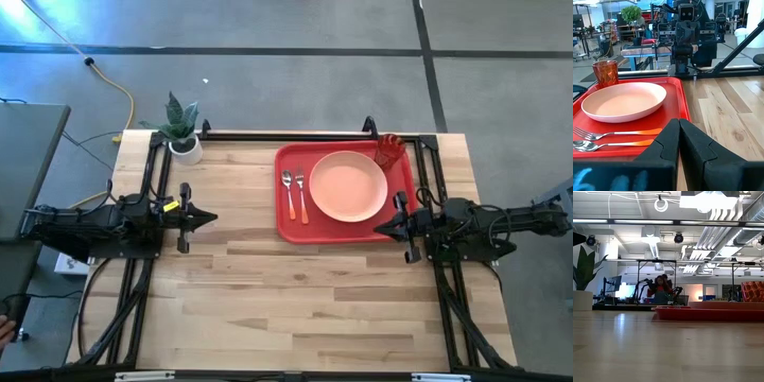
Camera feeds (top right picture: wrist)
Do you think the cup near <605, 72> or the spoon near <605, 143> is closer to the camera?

The spoon

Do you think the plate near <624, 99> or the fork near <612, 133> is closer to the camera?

The fork

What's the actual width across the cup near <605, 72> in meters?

Approx. 0.08 m

